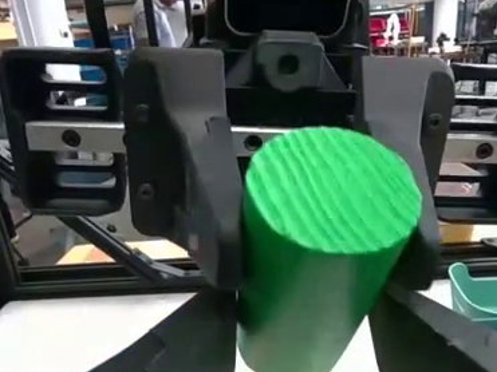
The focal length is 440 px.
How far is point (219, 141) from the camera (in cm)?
10.8
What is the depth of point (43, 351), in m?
0.514
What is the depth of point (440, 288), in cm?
56.7
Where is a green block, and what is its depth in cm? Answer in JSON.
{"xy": [332, 194], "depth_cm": 7.3}
